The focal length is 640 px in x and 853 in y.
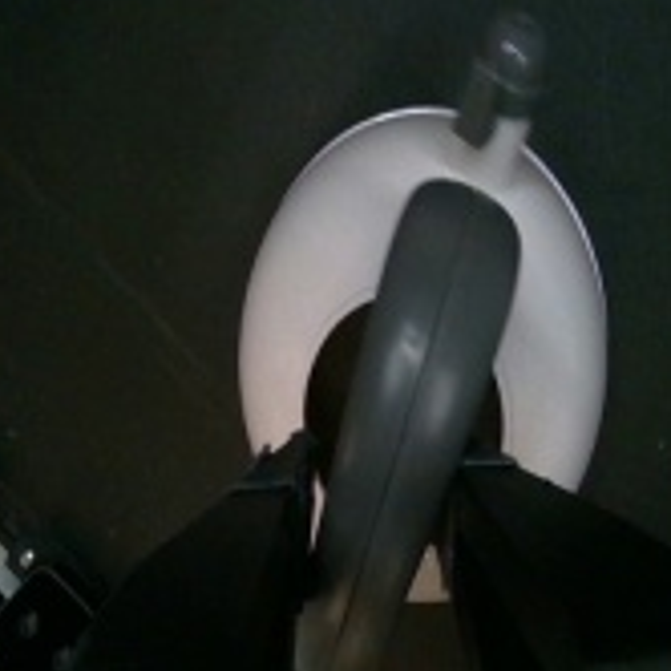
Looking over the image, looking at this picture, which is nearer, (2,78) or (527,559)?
(527,559)

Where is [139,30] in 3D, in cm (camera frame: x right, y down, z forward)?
(-7.0, -8.1, 23.0)

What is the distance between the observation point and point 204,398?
25.0 centimetres

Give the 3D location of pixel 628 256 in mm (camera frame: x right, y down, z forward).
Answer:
(95, -19, 206)

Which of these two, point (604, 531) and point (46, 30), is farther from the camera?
point (46, 30)

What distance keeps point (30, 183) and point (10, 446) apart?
3.39 inches

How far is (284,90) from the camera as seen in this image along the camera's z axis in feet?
0.727

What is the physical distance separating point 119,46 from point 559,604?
8.42 inches

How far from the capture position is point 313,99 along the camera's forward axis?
0.721ft

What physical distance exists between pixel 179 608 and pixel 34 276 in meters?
0.208

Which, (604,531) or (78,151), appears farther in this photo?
(78,151)

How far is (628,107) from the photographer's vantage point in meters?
0.200

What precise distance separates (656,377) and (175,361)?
0.571ft

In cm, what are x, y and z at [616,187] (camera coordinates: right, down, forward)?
(9.0, -3.5, 20.4)

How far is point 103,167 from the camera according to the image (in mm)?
241

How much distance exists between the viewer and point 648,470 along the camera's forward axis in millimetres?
215

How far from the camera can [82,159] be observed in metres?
0.242

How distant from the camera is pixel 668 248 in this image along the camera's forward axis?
0.204 m

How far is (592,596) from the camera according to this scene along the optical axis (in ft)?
0.251

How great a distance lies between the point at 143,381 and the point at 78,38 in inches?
3.87

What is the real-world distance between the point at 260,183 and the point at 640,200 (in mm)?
127
